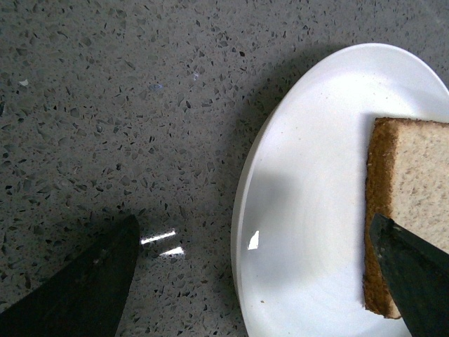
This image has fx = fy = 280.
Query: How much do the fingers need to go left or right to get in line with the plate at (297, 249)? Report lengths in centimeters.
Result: right by 2.4 centimeters
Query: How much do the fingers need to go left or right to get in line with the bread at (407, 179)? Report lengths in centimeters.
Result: right by 8.7 centimeters
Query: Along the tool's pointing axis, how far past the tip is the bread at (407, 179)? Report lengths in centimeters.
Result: 4.7 centimeters
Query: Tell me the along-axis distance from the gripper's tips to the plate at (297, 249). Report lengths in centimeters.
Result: 1.8 centimeters
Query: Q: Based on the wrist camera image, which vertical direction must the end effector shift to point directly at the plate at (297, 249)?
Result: down
